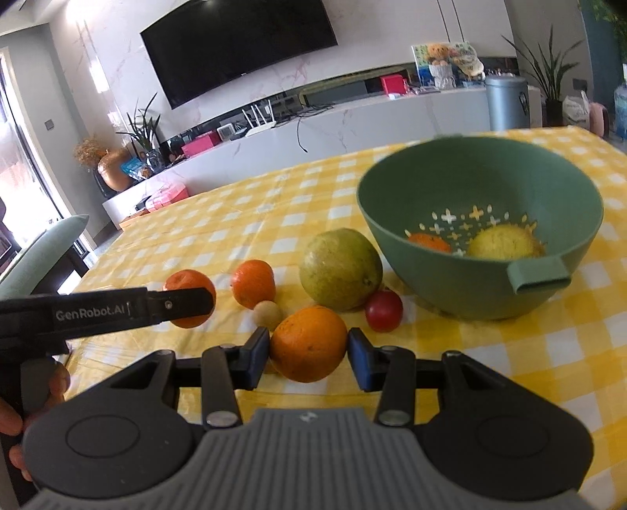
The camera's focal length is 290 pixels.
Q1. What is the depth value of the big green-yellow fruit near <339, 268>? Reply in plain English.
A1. Its depth is about 210 millimetres.

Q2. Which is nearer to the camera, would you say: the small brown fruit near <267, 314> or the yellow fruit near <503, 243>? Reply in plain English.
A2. The yellow fruit, by the look of it.

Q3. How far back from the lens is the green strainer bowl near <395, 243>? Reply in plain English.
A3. Its depth is about 168 millimetres.

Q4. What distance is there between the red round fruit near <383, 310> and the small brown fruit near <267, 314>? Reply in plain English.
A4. I'd say 95 millimetres.

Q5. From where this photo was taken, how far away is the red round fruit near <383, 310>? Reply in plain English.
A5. Roughly 205 millimetres.

